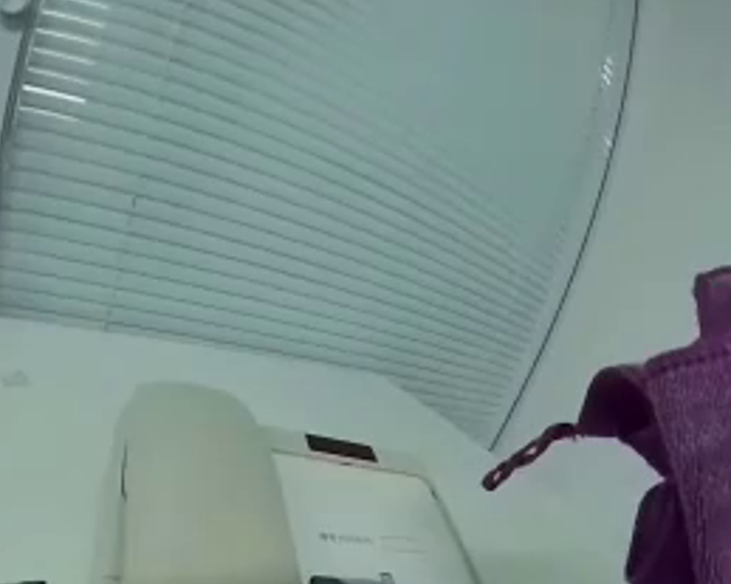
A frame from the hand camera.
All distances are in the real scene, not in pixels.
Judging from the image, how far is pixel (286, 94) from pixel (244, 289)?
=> 10.2 inches
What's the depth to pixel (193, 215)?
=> 19.6 inches
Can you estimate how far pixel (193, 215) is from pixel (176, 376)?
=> 8.3 inches
